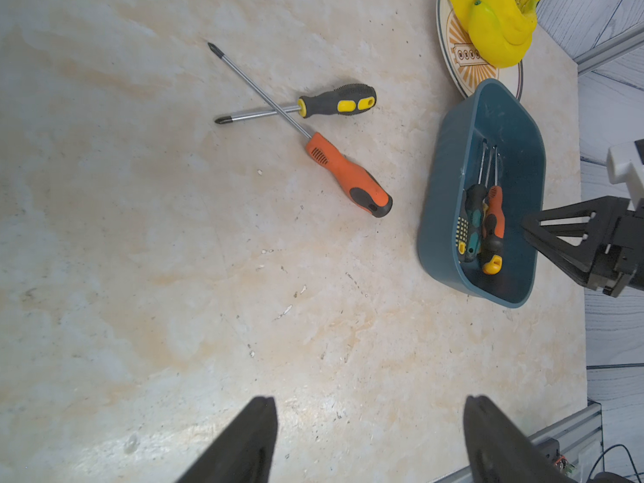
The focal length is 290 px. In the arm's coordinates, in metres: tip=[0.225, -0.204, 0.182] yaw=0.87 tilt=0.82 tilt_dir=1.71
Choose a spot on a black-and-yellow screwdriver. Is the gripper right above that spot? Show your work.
Black-and-yellow screwdriver: pixel (353, 98)
Spot straight below the gripper: (237, 325)
Error right in the image ≈ 0.091 m
Error up in the image ≈ 0.195 m
Image right, in the arm's axes = (cos(yaw), sin(yaw)) = (cos(0.87), sin(0.87)) = (0.645, 0.764)
Image up, in the arm's axes = (-sin(yaw), cos(yaw)) = (-0.764, 0.645)
Move = error right · image right + error up · image up = 0.091 · (0.645, 0.764) + 0.195 · (-0.764, 0.645) = (-0.090, 0.195) m
Goal = tip + move = (0.225, -0.204) + (-0.090, 0.195) = (0.135, -0.009) m
Length of the move = √((-0.090)² + 0.195²) = 0.215 m
Lined up (within 0.02 m)? 0.215 ≥ 0.02, so no
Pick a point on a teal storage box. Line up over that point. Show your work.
Teal storage box: pixel (491, 118)
Spot straight below the gripper: (237, 325)
Error right in the image ≈ 0.310 m
Error up in the image ≈ 0.236 m
Image right, in the arm's axes = (cos(yaw), sin(yaw)) = (cos(0.87), sin(0.87)) = (0.645, 0.764)
Image up, in the arm's axes = (-sin(yaw), cos(yaw)) = (-0.764, 0.645)
Move = error right · image right + error up · image up = 0.310 · (0.645, 0.764) + 0.236 · (-0.764, 0.645) = (0.020, 0.389) m
Goal = tip + move = (0.225, -0.204) + (0.020, 0.389) = (0.245, 0.185) m
Length of the move = √(0.020² + 0.389²) = 0.390 m
Lined up before the move (within 0.02 m)? 0.390 ≥ 0.02, so no
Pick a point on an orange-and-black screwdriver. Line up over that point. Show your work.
Orange-and-black screwdriver: pixel (491, 252)
Spot straight below the gripper: (237, 325)
Error right in the image ≈ 0.288 m
Error up in the image ≈ 0.061 m
Image right, in the arm's axes = (cos(yaw), sin(yaw)) = (cos(0.87), sin(0.87)) = (0.645, 0.764)
Image up, in the arm's axes = (-sin(yaw), cos(yaw)) = (-0.764, 0.645)
Move = error right · image right + error up · image up = 0.288 · (0.645, 0.764) + 0.061 · (-0.764, 0.645) = (0.139, 0.259) m
Goal = tip + move = (0.225, -0.204) + (0.139, 0.259) = (0.364, 0.055) m
Length of the move = √(0.139² + 0.259²) = 0.294 m
Lined up before the move (within 0.02 m)? 0.294 ≥ 0.02, so no
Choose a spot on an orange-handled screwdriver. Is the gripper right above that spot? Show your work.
Orange-handled screwdriver: pixel (365, 191)
Spot straight below the gripper: (237, 325)
Error right in the image ≈ 0.103 m
Error up in the image ≈ 0.110 m
Image right, in the arm's axes = (cos(yaw), sin(yaw)) = (cos(0.87), sin(0.87)) = (0.645, 0.764)
Image up, in the arm's axes = (-sin(yaw), cos(yaw)) = (-0.764, 0.645)
Move = error right · image right + error up · image up = 0.103 · (0.645, 0.764) + 0.110 · (-0.764, 0.645) = (-0.018, 0.150) m
Goal = tip + move = (0.225, -0.204) + (-0.018, 0.150) = (0.207, -0.054) m
Length of the move = √((-0.018)² + 0.150²) = 0.151 m
Lined up (within 0.02 m)? 0.151 ≥ 0.02, so no
